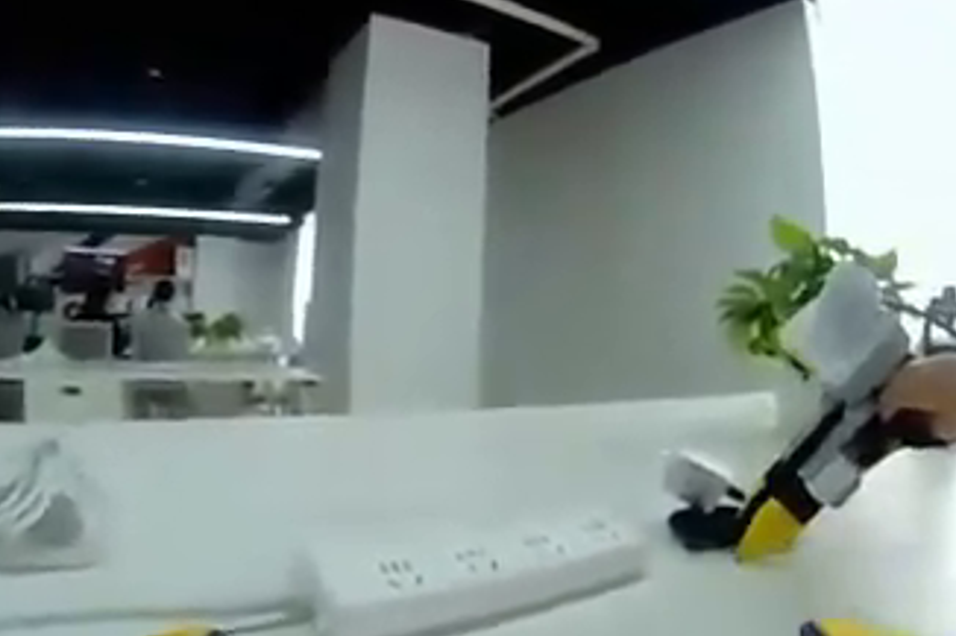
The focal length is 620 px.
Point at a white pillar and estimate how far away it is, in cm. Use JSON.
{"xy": [394, 320], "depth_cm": 286.2}
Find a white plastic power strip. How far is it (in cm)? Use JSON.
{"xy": [432, 584], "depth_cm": 29.2}
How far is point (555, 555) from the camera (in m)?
0.34
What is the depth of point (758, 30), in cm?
253.3
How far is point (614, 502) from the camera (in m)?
0.54
